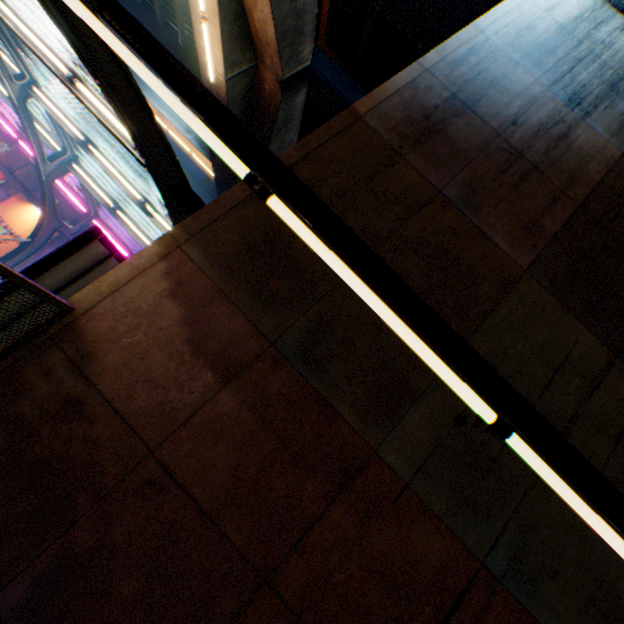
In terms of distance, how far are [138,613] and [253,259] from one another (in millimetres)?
3323

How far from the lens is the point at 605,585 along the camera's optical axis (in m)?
3.61

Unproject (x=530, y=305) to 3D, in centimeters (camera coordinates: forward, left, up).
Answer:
(441, -276, 8)

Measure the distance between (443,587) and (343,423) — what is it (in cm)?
177

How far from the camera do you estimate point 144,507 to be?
328 centimetres

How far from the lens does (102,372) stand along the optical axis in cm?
354

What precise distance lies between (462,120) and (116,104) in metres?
4.52

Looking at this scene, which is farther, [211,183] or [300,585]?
[211,183]

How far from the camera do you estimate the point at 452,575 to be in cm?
345

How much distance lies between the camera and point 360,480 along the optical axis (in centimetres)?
358

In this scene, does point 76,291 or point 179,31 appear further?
point 179,31

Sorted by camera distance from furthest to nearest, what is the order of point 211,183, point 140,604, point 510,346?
point 211,183 > point 510,346 > point 140,604

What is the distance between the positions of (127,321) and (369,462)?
2.83 m

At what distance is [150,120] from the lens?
4.49 meters

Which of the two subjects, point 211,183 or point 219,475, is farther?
point 211,183

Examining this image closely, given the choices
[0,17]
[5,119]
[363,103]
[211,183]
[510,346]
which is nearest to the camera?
[510,346]

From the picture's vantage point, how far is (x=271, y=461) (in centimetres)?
352

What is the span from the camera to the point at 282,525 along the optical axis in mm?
3378

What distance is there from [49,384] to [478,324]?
4531mm

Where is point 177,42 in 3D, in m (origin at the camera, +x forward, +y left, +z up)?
(18.89, 6.97, 14.13)

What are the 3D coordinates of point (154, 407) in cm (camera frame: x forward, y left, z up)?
(351, 150, -91)

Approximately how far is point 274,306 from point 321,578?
8.56 ft

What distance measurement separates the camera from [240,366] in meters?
3.73
